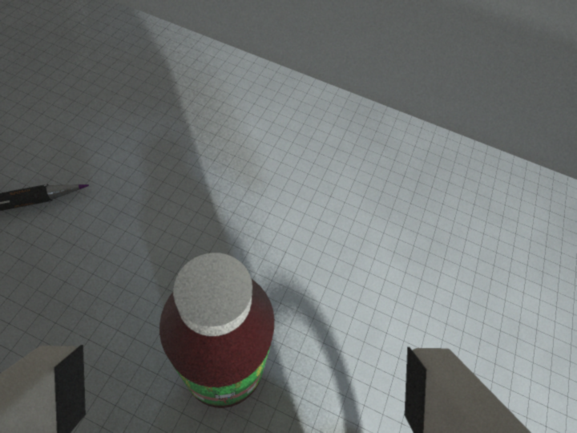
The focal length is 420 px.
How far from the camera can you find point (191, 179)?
36.1 centimetres

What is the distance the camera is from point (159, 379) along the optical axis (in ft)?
0.909

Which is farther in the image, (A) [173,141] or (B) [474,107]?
(B) [474,107]

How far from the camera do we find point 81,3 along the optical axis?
0.464 meters

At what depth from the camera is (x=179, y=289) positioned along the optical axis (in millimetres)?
159

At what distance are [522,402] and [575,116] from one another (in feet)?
4.981

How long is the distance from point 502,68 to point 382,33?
1.523 ft

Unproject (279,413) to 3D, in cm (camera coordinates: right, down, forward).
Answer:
(-0.6, 13.0, 27.4)

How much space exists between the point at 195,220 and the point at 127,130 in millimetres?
116

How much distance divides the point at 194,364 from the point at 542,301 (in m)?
0.292

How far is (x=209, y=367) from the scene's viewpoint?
0.588 ft

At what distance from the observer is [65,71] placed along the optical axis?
16.12 inches

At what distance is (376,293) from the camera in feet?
1.065

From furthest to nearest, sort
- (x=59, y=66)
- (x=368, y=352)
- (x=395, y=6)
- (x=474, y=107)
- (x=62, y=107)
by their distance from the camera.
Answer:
(x=395, y=6), (x=474, y=107), (x=59, y=66), (x=62, y=107), (x=368, y=352)

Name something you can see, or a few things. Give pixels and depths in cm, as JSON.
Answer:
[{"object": "bottle", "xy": [219, 337], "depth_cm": 16.9}]

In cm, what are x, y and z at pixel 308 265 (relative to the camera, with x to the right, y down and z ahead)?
(1.6, 3.9, 33.1)

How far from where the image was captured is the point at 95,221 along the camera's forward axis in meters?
0.331

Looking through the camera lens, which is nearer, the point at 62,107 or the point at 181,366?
the point at 181,366
